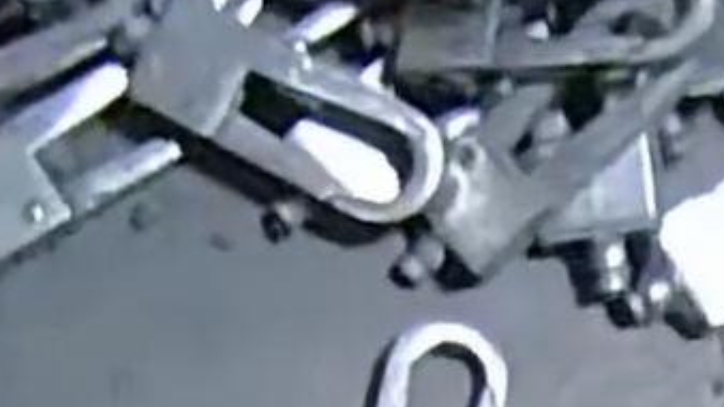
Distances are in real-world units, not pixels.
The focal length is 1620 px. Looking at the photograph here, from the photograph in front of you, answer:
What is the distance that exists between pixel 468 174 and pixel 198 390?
41mm

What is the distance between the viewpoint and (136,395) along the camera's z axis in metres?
0.193

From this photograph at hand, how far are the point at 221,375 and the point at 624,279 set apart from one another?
0.050 m

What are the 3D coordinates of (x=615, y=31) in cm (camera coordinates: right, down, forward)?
(3.0, -2.0, 19.2)

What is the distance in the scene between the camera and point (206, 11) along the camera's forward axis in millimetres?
199

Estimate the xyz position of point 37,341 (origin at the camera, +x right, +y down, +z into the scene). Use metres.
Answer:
(-0.039, 0.017, 0.194)

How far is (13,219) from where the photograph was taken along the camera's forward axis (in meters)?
0.195

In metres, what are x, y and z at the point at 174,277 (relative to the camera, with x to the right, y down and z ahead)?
(-0.023, 0.009, 0.199)

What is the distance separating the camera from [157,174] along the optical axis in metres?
0.201

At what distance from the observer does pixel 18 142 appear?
19.9 cm

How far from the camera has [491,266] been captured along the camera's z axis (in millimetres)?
194

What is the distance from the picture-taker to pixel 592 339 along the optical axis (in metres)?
0.195

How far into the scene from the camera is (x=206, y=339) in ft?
0.645

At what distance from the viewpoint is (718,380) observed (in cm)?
19.2

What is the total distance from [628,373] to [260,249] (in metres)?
0.047
